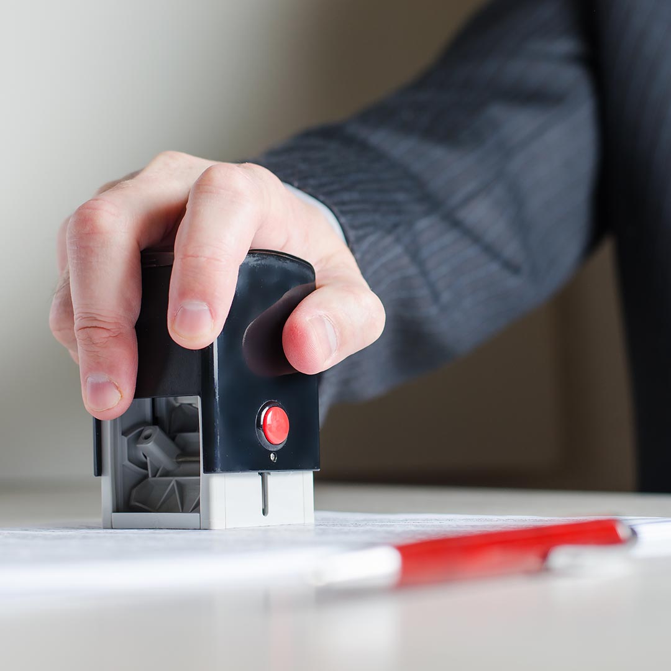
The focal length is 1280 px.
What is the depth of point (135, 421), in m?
0.436
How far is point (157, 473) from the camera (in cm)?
43.5
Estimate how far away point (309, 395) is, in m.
0.431
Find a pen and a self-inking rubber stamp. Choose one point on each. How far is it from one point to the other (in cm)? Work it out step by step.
Pen: pixel (465, 556), depth ≈ 30.8 cm
Self-inking rubber stamp: pixel (215, 412), depth ≈ 39.5 cm
Offset across the image ≈ 7.5 cm
Depth offset = 39.5 - 30.8 = 8.7 cm
Straight-line distance = sqrt(offset across the image^2 + depth offset^2) = sqrt(7.5^2 + 8.7^2) = 11.5 cm
